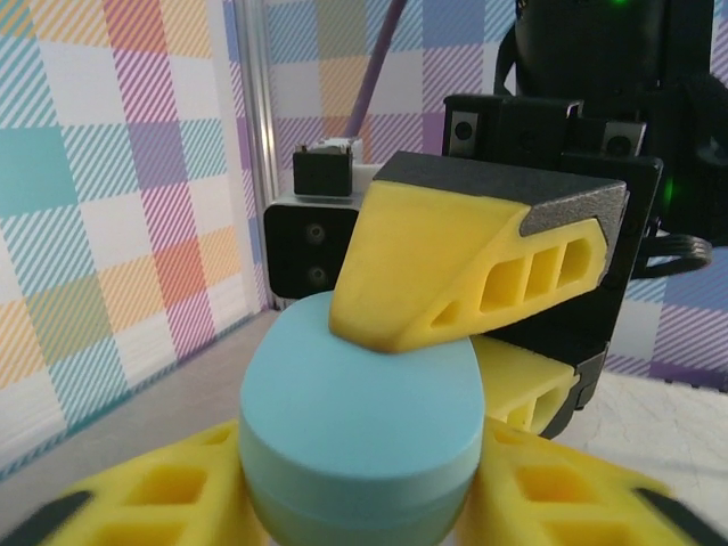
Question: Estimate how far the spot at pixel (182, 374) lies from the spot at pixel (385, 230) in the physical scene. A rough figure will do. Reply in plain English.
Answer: The distance is about 631 mm.

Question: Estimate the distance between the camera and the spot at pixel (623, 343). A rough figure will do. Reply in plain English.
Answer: Roughly 661 mm from the viewpoint.

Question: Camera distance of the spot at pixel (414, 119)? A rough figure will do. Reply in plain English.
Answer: Approximately 694 mm.

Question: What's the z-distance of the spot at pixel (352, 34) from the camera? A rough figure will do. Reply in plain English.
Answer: 692 mm or so.

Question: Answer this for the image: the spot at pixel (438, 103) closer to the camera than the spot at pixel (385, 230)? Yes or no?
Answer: No

